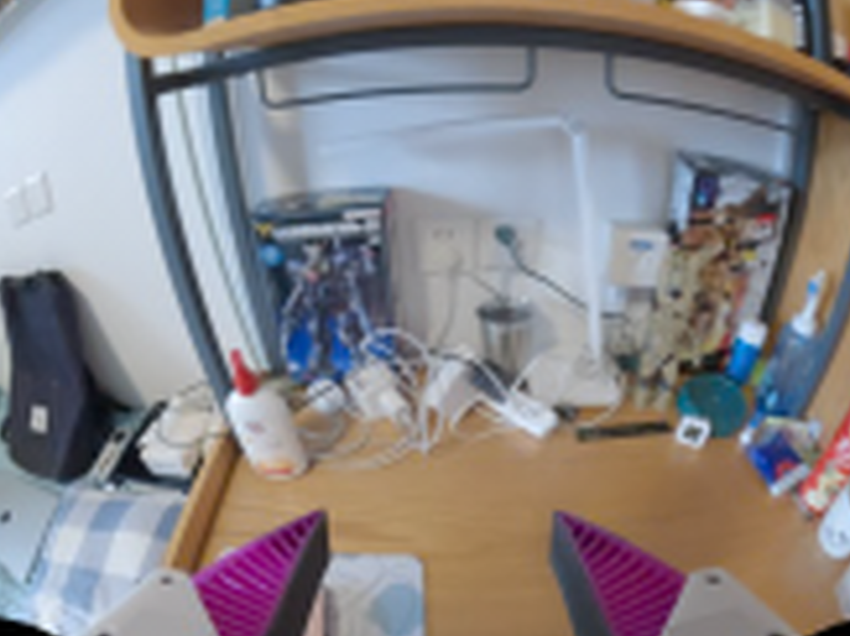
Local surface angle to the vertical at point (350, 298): 1°
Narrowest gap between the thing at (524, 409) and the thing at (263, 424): 0.268 m
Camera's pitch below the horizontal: 33°
